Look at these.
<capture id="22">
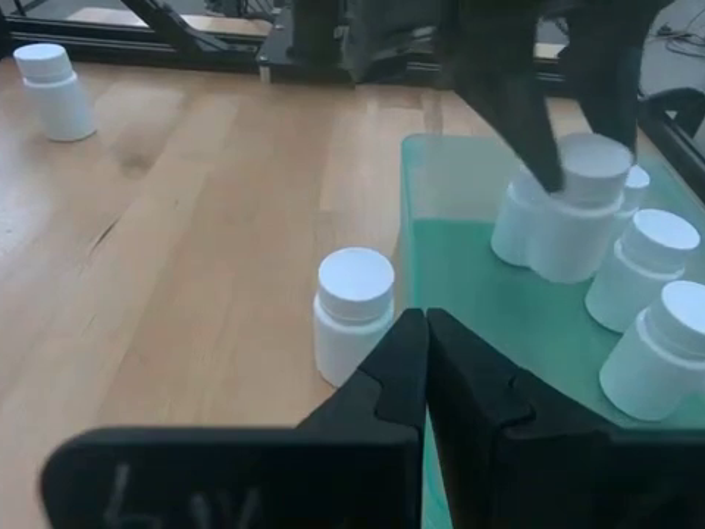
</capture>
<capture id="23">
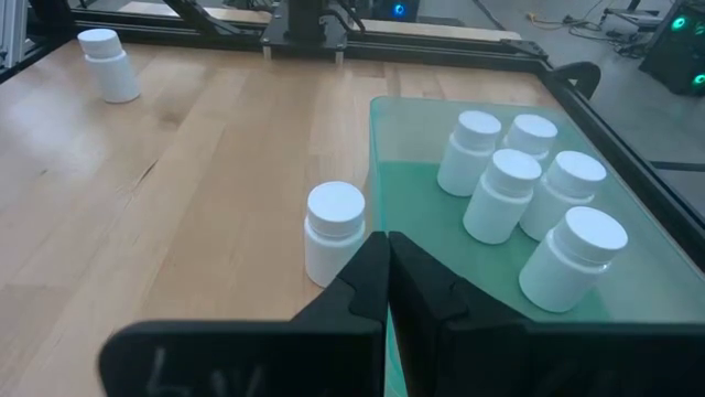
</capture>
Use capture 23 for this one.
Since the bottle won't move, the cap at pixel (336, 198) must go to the right in the image to meet it.
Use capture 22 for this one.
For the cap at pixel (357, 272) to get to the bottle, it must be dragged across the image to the right.
